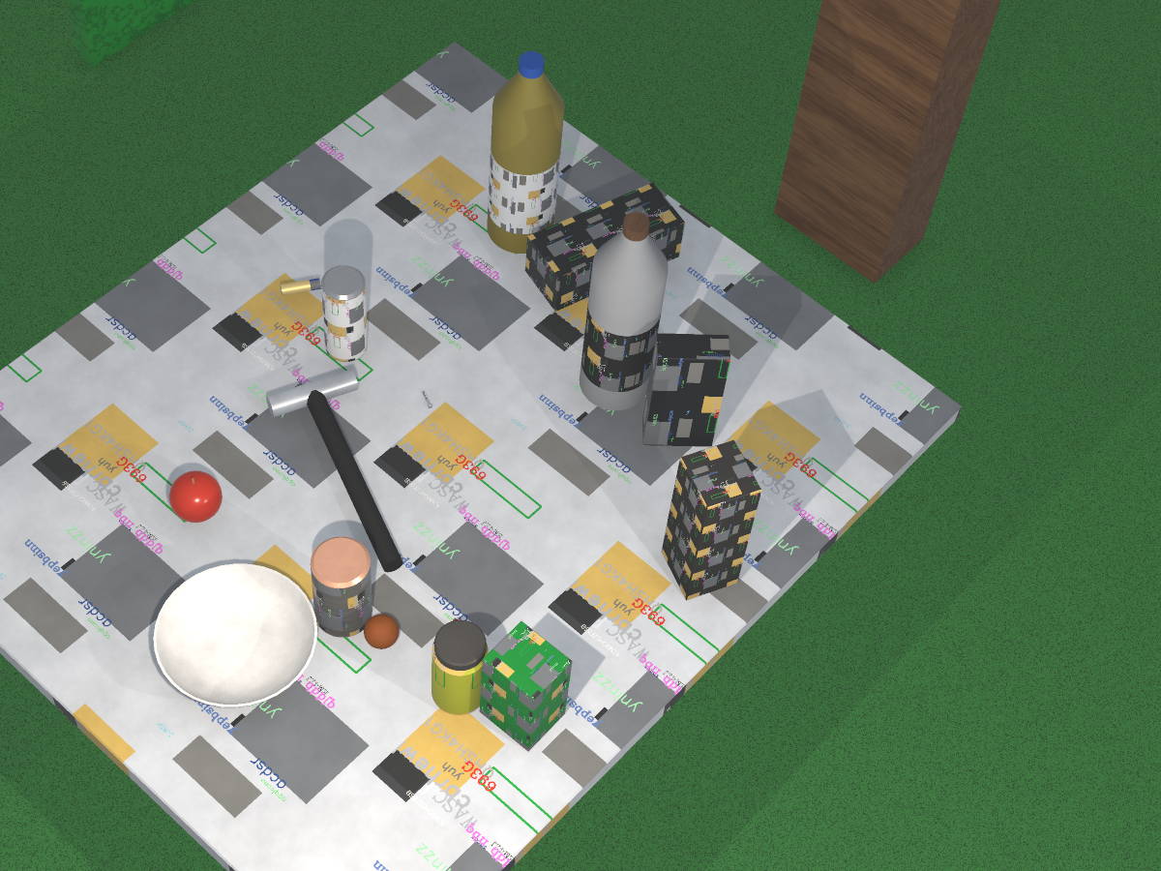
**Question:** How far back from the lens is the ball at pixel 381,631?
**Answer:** 2.27 meters

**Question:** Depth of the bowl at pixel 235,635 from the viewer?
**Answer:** 2.30 meters

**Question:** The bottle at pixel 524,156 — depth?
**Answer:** 2.48 meters

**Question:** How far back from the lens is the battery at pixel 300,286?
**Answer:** 2.57 meters

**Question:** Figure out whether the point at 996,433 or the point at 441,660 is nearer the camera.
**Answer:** the point at 441,660

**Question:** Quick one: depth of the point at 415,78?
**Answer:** 2.80 meters

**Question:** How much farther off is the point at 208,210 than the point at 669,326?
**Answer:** 1.24 meters

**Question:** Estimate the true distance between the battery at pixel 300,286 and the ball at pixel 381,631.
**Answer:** 0.52 meters

